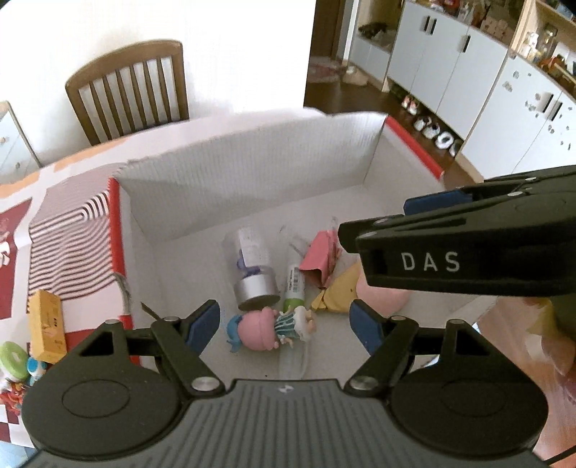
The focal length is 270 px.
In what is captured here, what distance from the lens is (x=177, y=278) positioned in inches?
9.95

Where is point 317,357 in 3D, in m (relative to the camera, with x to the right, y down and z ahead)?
(0.029, 0.105, 0.222)

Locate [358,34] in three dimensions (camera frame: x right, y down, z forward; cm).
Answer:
(74.2, -207.9, 207.0)

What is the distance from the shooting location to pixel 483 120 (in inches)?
50.67

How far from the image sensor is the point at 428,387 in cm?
5.2

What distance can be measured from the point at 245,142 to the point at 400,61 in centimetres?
230.6

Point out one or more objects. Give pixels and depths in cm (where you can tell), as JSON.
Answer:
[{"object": "thin green-ended tube", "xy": [293, 284], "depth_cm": 24.1}, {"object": "green ring", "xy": [13, 360]}, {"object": "silver cap", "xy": [257, 290], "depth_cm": 21.8}, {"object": "patterned tablecloth", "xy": [68, 230], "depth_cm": 26.6}, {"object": "yellow block", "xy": [47, 331]}, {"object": "pink hat", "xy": [270, 329], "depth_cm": 20.8}]

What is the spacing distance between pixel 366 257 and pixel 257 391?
71 millimetres

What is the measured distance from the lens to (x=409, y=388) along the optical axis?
0.174ft

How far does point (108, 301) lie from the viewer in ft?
0.763

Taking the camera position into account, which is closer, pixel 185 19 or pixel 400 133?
pixel 400 133

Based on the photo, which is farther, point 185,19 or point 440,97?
point 440,97

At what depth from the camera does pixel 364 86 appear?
86.61 inches

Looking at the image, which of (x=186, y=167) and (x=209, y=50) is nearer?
(x=186, y=167)

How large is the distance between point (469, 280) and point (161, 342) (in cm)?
10.0

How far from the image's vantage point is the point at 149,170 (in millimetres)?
198

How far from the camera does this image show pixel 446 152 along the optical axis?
1.710 m

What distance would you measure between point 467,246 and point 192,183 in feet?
0.724
